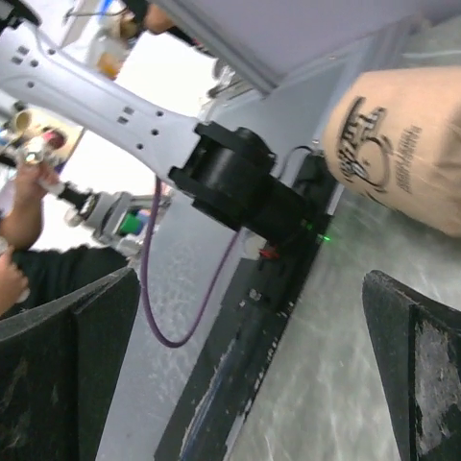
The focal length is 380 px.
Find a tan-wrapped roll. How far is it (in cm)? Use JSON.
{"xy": [436, 141], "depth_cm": 21.3}
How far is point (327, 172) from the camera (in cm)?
43.3
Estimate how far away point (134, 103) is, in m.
0.338
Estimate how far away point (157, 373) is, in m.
0.514
